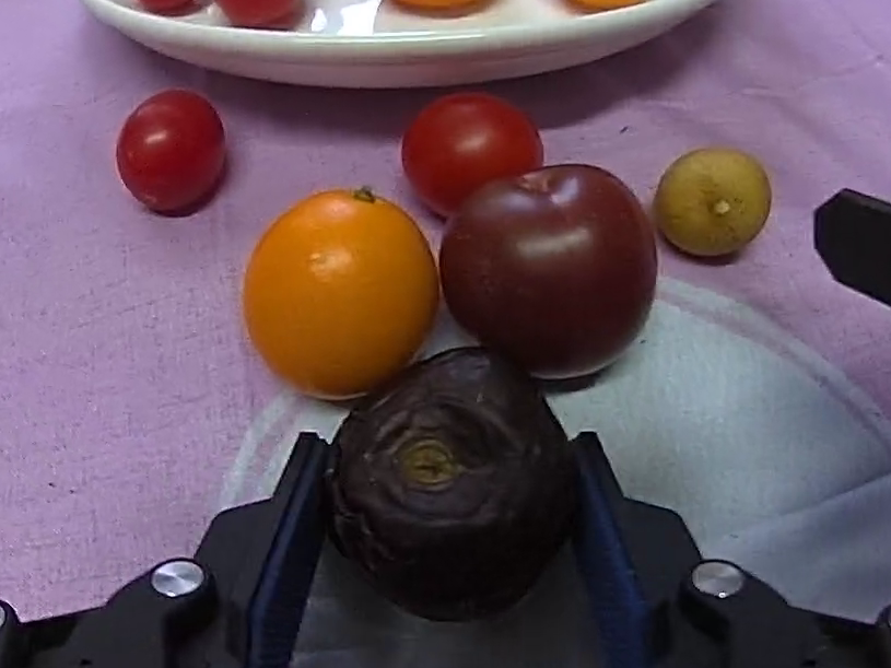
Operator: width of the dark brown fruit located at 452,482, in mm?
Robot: 41 millimeters
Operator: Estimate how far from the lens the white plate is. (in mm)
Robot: 140 millimeters
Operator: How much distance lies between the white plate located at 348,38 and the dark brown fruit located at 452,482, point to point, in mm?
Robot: 96 millimeters
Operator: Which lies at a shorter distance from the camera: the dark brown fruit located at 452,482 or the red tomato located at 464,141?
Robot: the dark brown fruit
